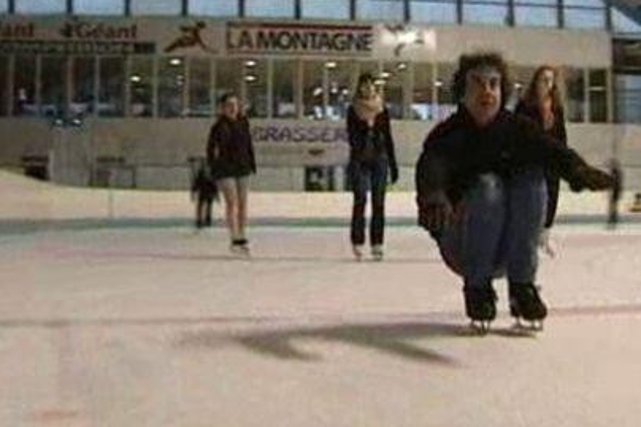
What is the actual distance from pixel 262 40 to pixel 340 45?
2.53m

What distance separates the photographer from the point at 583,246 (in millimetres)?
8891

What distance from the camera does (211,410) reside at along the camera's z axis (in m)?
2.24

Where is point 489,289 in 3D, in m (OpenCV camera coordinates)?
(0.54, 0.25, 3.24)

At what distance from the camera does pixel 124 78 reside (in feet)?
108

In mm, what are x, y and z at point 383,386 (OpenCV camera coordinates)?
(153, 422, 2485)

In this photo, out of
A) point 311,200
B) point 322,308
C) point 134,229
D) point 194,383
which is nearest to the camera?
point 194,383

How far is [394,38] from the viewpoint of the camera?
3281 centimetres

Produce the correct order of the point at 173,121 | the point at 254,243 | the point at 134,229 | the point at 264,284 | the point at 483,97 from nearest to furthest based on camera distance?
1. the point at 483,97
2. the point at 264,284
3. the point at 254,243
4. the point at 134,229
5. the point at 173,121

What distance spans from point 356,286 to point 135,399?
2.74m

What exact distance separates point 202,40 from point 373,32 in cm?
555

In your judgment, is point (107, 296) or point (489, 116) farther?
point (107, 296)

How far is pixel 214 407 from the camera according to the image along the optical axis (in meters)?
2.28

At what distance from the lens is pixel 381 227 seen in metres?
7.33

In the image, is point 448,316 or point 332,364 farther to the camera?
point 448,316

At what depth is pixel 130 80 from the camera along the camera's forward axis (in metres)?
33.0

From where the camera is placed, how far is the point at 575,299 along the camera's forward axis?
14.2ft

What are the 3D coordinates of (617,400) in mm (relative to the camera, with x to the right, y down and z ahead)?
(682, 429, 2306)

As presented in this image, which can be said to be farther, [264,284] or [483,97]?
[264,284]

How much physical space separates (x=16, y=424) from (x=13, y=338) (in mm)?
1210

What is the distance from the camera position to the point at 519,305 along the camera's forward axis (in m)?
3.26

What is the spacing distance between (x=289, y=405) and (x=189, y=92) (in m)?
31.2

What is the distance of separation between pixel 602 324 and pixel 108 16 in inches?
1233
